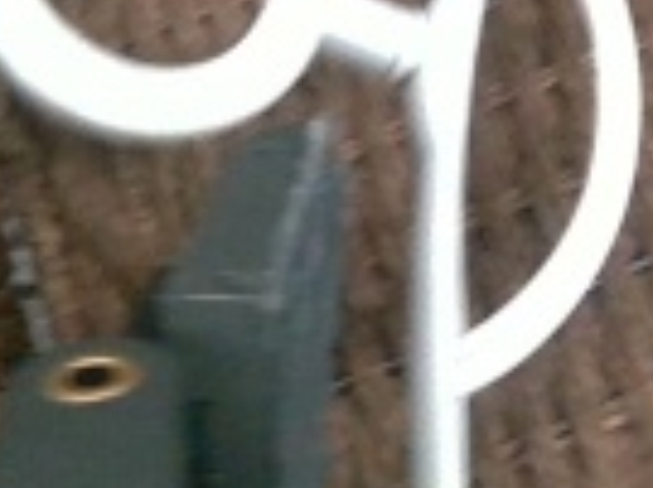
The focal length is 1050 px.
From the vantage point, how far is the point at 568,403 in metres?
0.24

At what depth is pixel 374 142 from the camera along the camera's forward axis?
0.857ft

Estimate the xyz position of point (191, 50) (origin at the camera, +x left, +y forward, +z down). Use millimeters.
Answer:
(34, 269, -50)

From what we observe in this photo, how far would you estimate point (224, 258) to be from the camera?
0.271ft

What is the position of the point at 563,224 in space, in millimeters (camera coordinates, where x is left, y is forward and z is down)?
(-57, 249, -5)

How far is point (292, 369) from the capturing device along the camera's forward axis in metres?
0.08

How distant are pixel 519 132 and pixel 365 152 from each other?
3.9 centimetres

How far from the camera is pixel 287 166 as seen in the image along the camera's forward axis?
9.8 cm

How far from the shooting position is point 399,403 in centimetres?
24.6

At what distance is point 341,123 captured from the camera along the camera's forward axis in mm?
263

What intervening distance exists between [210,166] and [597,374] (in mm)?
104

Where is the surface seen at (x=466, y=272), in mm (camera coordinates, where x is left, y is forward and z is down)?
(-34, 250, 7)

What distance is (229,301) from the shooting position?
7.7 cm

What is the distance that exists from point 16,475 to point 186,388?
0.02 metres

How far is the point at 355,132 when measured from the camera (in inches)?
10.33
